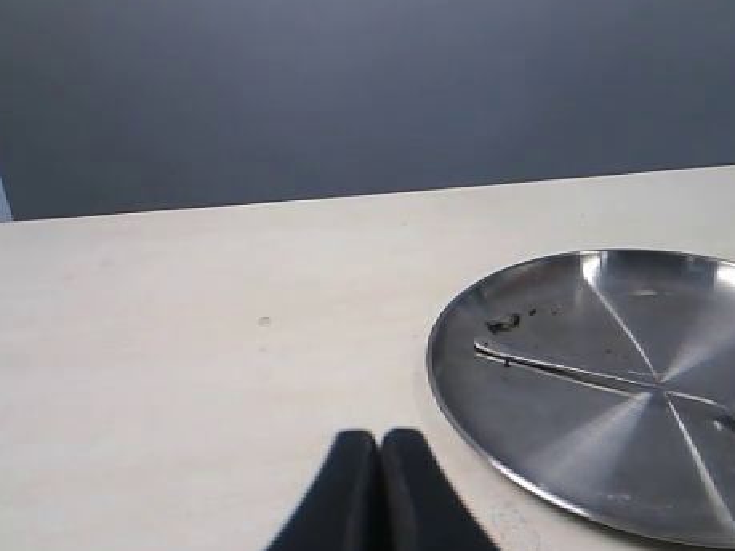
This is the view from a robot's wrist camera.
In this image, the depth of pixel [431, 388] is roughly 43.8 cm.
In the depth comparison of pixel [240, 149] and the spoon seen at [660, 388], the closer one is the spoon seen at [660, 388].
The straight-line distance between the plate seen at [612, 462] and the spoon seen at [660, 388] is 6.9 cm.
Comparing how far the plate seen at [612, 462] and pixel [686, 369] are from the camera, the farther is pixel [686, 369].
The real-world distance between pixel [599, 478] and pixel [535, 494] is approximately 3.5 cm.
